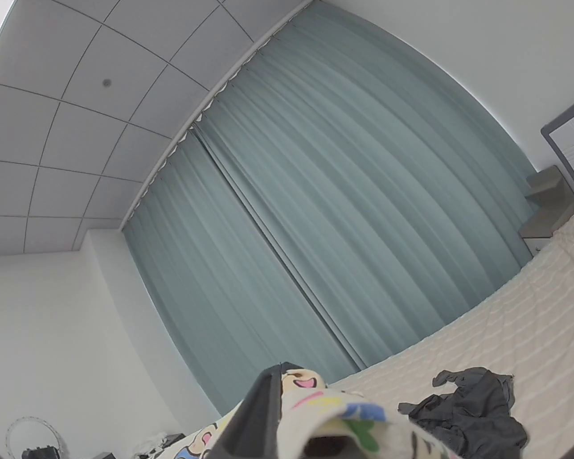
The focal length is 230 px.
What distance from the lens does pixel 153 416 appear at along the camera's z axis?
160.8 centimetres

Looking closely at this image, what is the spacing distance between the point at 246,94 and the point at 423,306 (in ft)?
6.93

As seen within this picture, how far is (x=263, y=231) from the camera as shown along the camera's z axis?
171.2 cm

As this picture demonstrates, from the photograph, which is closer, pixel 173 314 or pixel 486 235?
pixel 486 235

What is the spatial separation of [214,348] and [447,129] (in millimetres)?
2477

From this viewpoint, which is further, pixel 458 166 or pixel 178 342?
pixel 178 342

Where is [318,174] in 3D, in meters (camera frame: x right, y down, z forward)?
(0.216, -0.379, 1.569)

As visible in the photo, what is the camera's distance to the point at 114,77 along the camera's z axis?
1259 mm

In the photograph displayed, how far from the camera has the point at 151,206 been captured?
229.5 cm

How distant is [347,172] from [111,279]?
2486mm

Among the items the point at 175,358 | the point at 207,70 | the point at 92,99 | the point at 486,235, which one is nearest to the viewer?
the point at 486,235

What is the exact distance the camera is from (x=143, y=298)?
2.18 meters

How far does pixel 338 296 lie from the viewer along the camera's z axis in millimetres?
1474

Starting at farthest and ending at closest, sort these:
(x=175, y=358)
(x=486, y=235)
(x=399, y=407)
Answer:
1. (x=175, y=358)
2. (x=486, y=235)
3. (x=399, y=407)

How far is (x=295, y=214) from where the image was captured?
161.9cm

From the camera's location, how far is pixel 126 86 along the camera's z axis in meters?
1.39

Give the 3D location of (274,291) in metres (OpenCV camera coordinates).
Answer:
(-0.092, 0.452, 1.652)

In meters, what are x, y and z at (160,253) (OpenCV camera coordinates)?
(-1.313, 0.233, 2.189)

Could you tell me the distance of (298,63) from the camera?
65.47 inches

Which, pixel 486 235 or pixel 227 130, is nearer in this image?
pixel 486 235

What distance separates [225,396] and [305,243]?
5.389ft

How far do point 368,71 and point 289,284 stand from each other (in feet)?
5.40

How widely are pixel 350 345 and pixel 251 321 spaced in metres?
0.78
